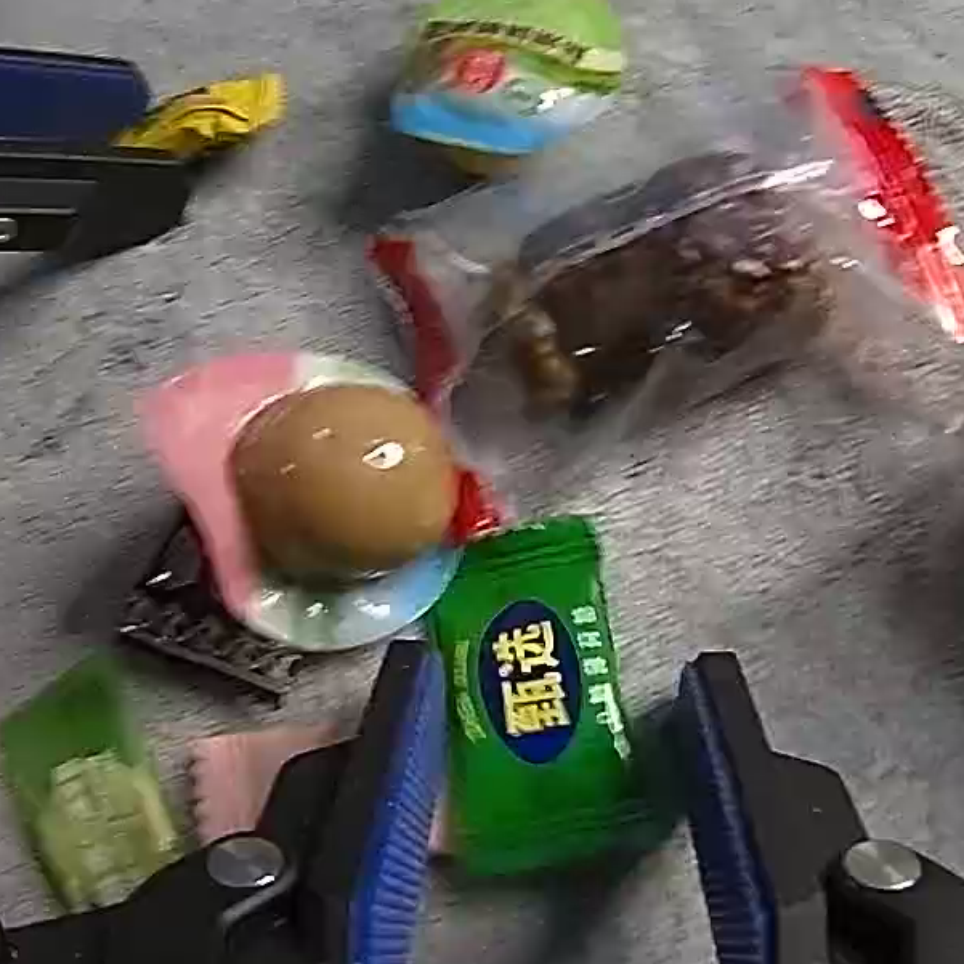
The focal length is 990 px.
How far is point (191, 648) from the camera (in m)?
0.13
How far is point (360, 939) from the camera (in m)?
0.07
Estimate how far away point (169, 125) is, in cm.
16.8
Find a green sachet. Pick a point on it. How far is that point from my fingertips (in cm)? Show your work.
Where the fingertips would meet: at (555, 702), depth ≈ 12.9 cm
Green sachet: at (539, 756), depth ≈ 12.0 cm
Forward = object depth - fingertip depth = 12.0 - 12.9 = -0.9 cm
Right of the fingertips ≈ -0.2 cm
Down from the fingertips ≈ 0.5 cm
Straight-line distance = sqrt(forward^2 + right^2 + down^2) = sqrt((-0.9)^2 + (-0.2)^2 + 0.5^2) = 1.0 cm
